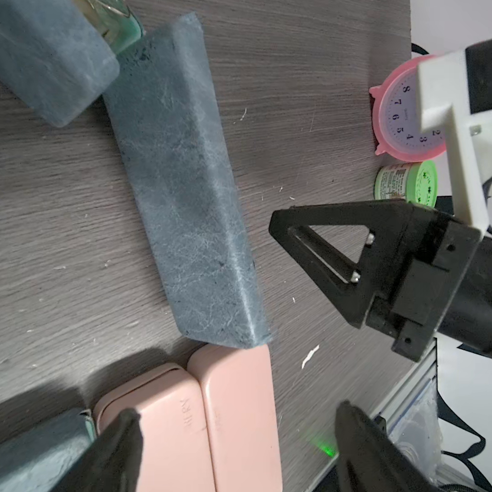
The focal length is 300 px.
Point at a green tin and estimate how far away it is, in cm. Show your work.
Position in the image: (406, 182)
Edges: (375, 176), (437, 185)
Apparent size = sqrt((437 - 375)^2 + (185 - 176)^2) = 63 px
Physical size: about 7.9 cm
Distance = focal length * physical size / apparent size = 300 * 7.9 / 63 = 37.6 cm
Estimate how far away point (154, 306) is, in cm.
22.3
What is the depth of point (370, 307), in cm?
15.9
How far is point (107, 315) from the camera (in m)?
0.202
